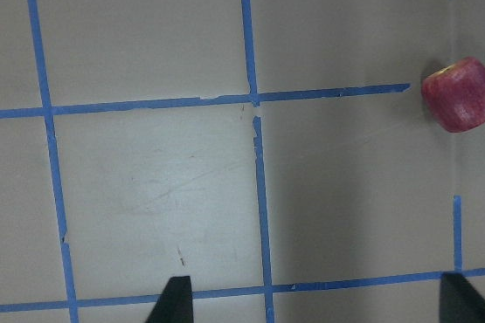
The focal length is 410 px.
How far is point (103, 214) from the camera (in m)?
0.487
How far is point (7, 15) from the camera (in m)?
0.444
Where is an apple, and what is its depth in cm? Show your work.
Location: (463, 96)
Edge pixels: (449, 67), (478, 125)
Apparent span = sqrt((478 - 449)^2 + (125 - 67)^2) = 65 px
Actual span: about 7.1 cm
Distance = focal length * actual span / apparent span = 410 * 7.1 / 65 = 44.8 cm
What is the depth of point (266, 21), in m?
0.457
